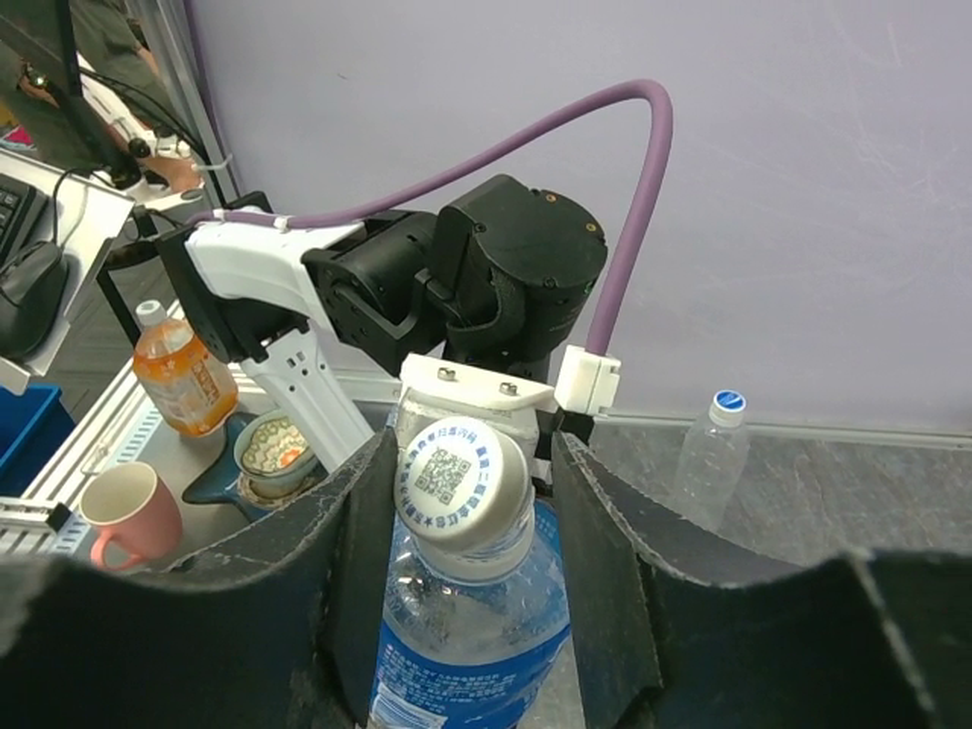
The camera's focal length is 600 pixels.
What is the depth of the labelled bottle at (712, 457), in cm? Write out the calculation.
Real span: about 6.2 cm
Endpoints: (683, 445), (742, 469)
Span in pixels = sqrt((742 - 683)^2 + (469 - 445)^2) = 64 px
Distance from the camera = focal length * real span / span in pixels = 600 * 6.2 / 64 = 58.1 cm
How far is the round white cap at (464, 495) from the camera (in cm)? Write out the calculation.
Real span: about 3.0 cm
Endpoints: (440, 421), (482, 547)
Span in pixels = sqrt((482 - 440)^2 + (547 - 421)^2) = 133 px
Distance from the camera = focal length * real span / span in pixels = 600 * 3.0 / 133 = 13.5 cm
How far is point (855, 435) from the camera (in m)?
0.791
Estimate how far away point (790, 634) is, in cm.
4.2
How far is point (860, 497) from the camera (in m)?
0.722
